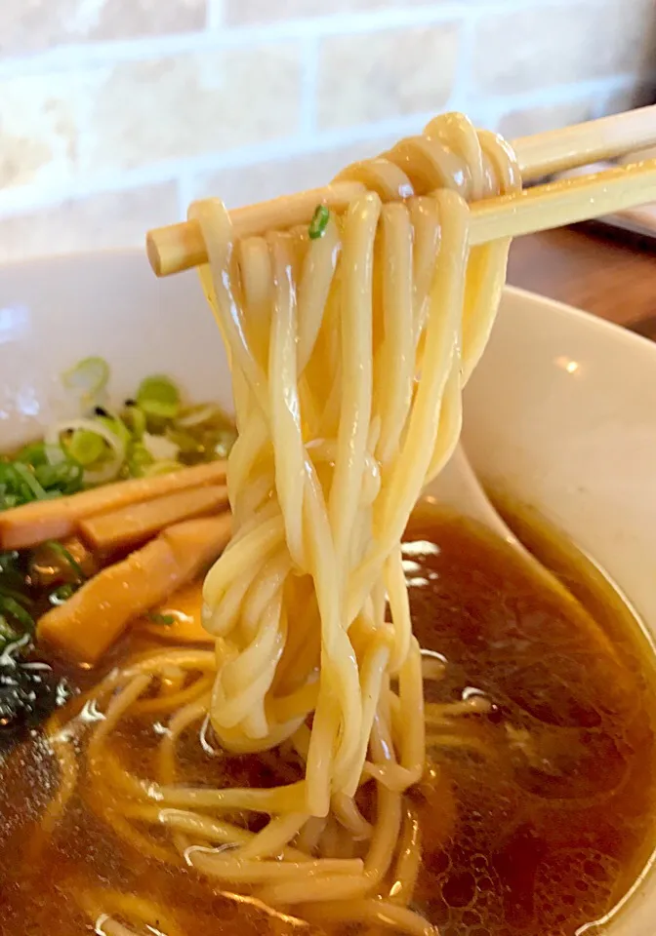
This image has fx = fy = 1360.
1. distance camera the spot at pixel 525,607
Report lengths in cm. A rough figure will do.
Around 26 cm.
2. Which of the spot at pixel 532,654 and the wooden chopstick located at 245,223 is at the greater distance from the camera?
the spot at pixel 532,654
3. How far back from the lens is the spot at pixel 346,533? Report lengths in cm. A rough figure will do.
19 cm.
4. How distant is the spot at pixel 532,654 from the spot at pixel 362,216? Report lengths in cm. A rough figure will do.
Estimated: 10 cm.
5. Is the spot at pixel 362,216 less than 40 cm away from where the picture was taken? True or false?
True
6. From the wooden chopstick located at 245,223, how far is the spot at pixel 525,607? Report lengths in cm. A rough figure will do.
About 11 cm.
